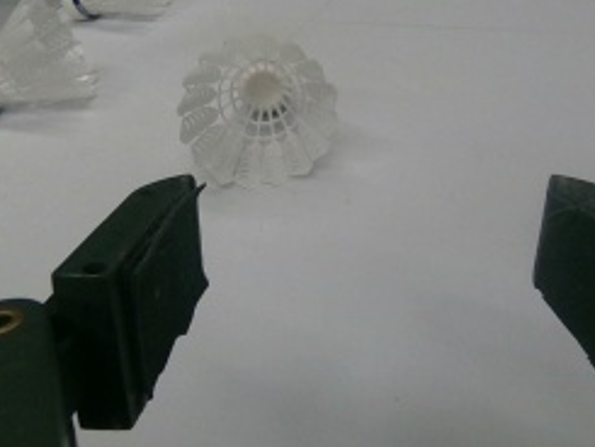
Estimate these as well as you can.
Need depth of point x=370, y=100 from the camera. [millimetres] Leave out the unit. 265
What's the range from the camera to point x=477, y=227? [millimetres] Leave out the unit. 189
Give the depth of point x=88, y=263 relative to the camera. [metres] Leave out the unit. 0.072
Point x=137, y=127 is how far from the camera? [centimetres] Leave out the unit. 28.0
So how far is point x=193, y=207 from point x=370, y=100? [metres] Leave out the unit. 0.188
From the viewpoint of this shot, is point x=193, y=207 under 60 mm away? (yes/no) No
